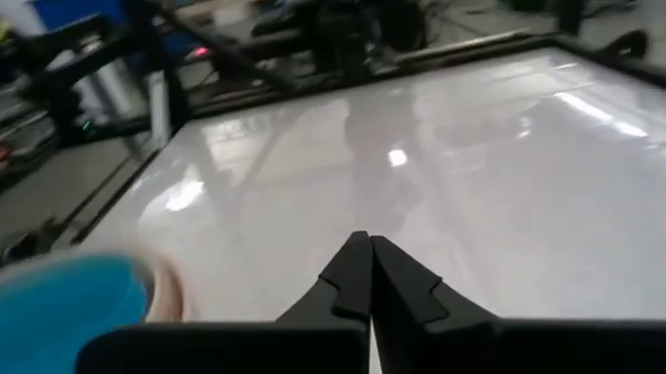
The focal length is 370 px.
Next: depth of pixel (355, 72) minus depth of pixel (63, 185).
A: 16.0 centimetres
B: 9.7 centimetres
A
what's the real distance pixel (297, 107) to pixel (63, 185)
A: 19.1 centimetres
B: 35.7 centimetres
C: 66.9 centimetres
B
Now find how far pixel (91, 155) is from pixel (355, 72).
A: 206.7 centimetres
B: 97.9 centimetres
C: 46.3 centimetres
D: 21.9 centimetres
C
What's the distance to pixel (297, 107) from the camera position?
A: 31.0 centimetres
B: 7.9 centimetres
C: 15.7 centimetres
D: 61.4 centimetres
D
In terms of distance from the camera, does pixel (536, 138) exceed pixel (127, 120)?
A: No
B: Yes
A
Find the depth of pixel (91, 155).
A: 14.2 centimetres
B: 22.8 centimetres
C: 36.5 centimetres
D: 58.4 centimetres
D
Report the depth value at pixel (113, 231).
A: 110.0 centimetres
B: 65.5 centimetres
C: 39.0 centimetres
C
